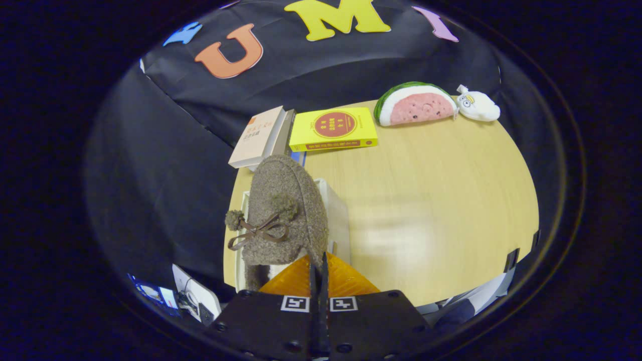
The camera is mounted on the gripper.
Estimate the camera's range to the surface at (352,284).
The camera is 8.6 centimetres from the surface at (352,284).
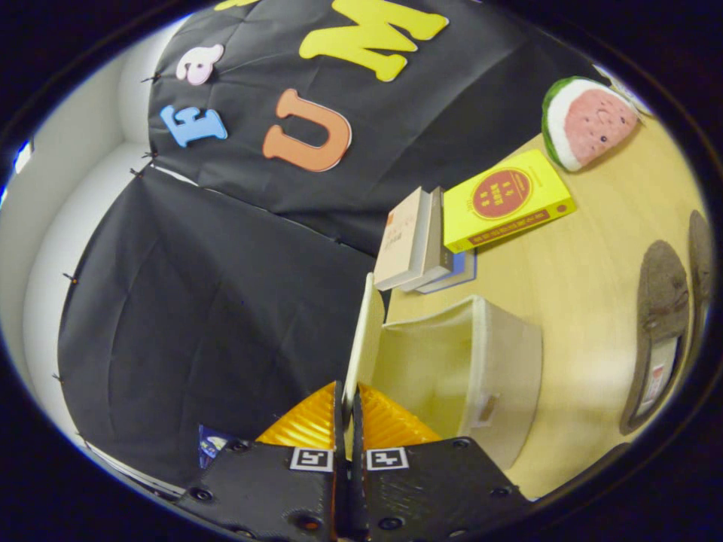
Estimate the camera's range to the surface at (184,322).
The camera is 87.3 centimetres from the surface at (184,322).
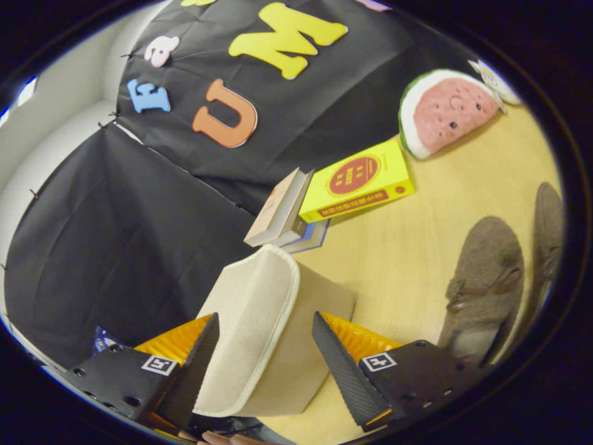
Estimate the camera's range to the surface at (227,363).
The camera is 12.1 centimetres from the surface at (227,363).
